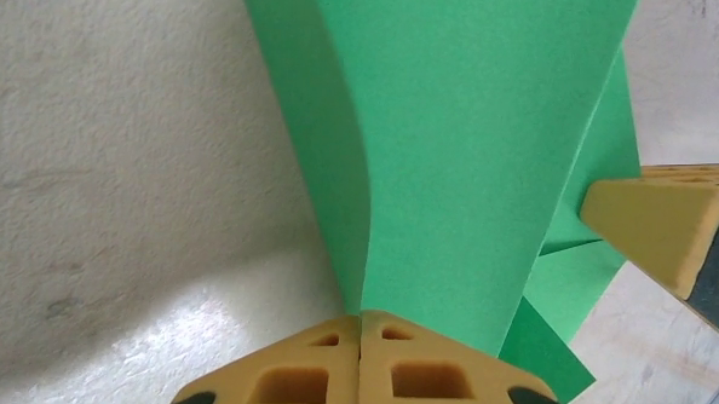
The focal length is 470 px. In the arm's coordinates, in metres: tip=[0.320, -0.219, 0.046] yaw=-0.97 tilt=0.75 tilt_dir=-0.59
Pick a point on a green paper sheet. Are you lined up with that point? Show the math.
Green paper sheet: pixel (472, 40)
Spot straight below the gripper: (278, 282)
Offset right in the picture ≈ 0.031 m
Offset up in the picture ≈ 0.058 m
Picture right, in the arm's axes = (cos(yaw), sin(yaw)) = (cos(-0.97), sin(-0.97)) = (0.565, -0.825)
Picture up, in the arm's axes = (-sin(yaw), cos(yaw)) = (0.825, 0.565)
Move = offset right · picture right + offset up · picture up = 0.031 · (0.565, -0.825) + 0.058 · (0.825, 0.565) = (0.065, 0.007) m
Goal = tip + move = (0.320, -0.219) + (0.065, 0.007) = (0.385, -0.212) m
Distance to move = √(0.065² + 0.007²) = 0.065 m
Lined up (within 0.02 m)? 0.065 ≥ 0.02, so no
